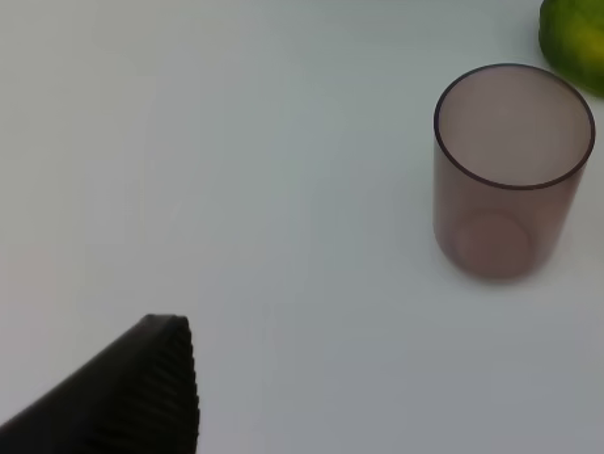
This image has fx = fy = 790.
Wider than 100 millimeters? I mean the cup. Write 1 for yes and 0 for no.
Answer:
0
